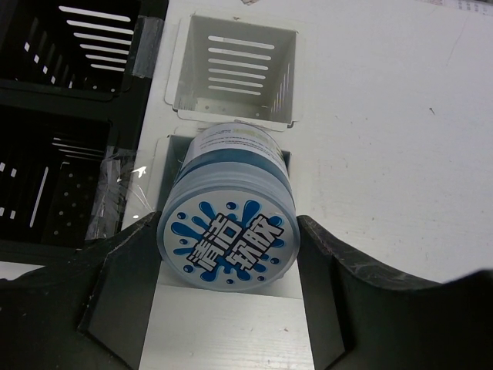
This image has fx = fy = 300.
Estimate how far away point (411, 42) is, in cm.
39.3
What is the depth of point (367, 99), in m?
0.36
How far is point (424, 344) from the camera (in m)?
0.05
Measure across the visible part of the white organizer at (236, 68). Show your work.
Physical span: about 8.4 cm
Opposite edges: (173, 61), (300, 77)
Span in pixels = sqrt((300 - 173)^2 + (77 - 61)^2) = 128 px
